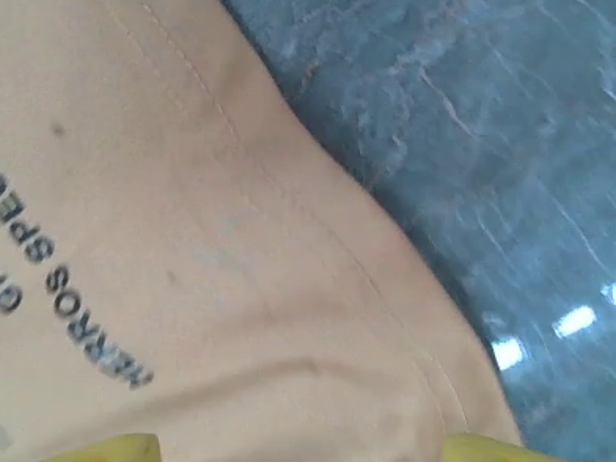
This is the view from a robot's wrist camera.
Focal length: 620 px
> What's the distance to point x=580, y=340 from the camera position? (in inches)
5.3 inches
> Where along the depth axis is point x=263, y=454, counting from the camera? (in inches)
6.1 inches
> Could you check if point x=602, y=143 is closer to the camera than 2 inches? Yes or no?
no
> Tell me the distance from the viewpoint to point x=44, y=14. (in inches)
5.0 inches
